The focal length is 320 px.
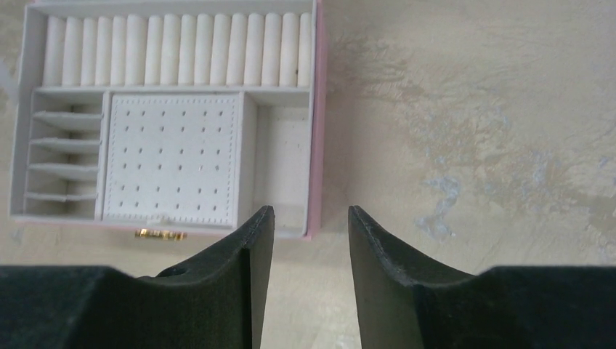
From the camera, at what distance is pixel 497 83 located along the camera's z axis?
11.02 inches

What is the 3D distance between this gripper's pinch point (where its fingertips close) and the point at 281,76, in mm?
124

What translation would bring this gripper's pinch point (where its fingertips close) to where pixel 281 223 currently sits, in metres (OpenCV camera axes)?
(-0.024, 0.020, 0.103)

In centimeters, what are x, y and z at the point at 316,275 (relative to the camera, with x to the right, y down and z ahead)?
(0.2, 8.8, 28.9)

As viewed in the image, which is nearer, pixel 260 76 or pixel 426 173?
pixel 260 76

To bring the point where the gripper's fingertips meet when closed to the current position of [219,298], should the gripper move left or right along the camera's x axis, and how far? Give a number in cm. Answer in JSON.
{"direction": "left", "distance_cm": 1.7}

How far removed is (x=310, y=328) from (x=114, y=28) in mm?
301

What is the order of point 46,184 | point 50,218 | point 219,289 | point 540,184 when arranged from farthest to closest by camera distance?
point 540,184 → point 46,184 → point 50,218 → point 219,289

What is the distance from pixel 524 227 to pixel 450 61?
0.529ft

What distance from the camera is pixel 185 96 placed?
0.764ft

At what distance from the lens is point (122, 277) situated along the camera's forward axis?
0.037 m

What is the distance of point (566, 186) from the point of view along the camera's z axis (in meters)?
0.270

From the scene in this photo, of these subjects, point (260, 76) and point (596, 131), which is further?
point (596, 131)

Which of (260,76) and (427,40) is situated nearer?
(260,76)

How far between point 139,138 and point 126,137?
0.011 metres

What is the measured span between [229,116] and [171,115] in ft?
0.148

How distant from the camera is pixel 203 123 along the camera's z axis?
0.229 meters

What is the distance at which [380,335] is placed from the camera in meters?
0.079

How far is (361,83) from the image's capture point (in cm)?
29.3

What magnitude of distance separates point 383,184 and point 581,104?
0.184 metres

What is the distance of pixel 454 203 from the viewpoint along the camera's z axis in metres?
0.279

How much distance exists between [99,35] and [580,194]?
1.379 ft

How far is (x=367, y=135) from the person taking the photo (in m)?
0.290

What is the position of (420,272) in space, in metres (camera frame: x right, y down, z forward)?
(0.025, 0.021, 0.073)

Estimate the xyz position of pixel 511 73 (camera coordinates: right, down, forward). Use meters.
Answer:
(0.176, -0.095, 0.279)

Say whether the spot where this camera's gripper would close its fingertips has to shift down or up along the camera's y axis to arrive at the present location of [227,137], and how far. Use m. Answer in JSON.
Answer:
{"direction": "up", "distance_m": 0.046}

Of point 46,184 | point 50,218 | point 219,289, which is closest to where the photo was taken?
point 219,289
